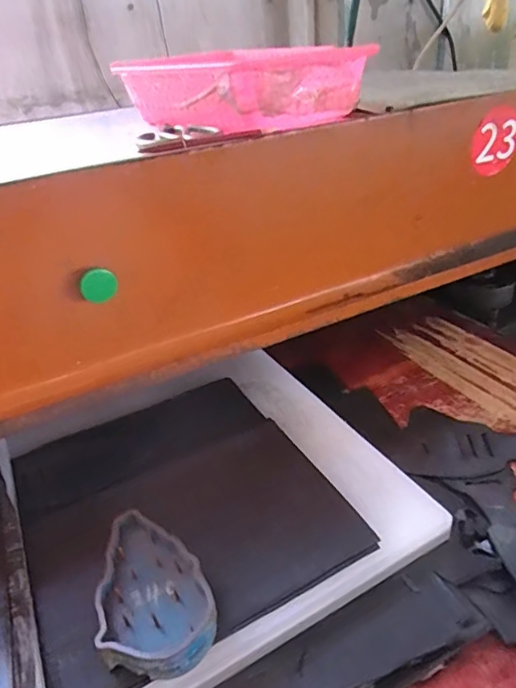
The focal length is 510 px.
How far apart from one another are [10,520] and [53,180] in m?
0.353

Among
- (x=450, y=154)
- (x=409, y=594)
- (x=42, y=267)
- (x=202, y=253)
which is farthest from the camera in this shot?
(x=450, y=154)

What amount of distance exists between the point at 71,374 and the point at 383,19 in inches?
97.56

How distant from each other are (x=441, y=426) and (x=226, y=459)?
29.3cm

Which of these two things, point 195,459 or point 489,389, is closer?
point 195,459

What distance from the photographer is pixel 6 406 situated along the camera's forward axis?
1.882 feet

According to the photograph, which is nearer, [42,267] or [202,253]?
[42,267]

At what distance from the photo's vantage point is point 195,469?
0.613 meters

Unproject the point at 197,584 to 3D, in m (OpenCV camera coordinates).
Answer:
(-0.053, 0.211, 0.451)

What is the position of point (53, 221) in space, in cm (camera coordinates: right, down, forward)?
(-20.8, -12.4, 52.1)

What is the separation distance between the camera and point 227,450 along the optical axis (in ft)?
2.087

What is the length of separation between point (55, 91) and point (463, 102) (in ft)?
7.407

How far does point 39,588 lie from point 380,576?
1.072 feet

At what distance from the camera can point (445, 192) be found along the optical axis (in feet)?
2.522

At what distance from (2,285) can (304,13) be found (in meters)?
2.497

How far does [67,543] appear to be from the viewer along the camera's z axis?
20.93 inches

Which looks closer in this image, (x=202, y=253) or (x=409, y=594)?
(x=409, y=594)

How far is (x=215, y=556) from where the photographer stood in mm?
502

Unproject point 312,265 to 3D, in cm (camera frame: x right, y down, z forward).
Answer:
(7.6, -10.9, 71.0)

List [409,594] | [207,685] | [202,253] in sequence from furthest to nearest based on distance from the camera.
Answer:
[202,253] → [409,594] → [207,685]

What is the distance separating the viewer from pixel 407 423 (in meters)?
0.700

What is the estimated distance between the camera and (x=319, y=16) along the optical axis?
238.7 cm

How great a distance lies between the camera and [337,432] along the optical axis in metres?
0.624
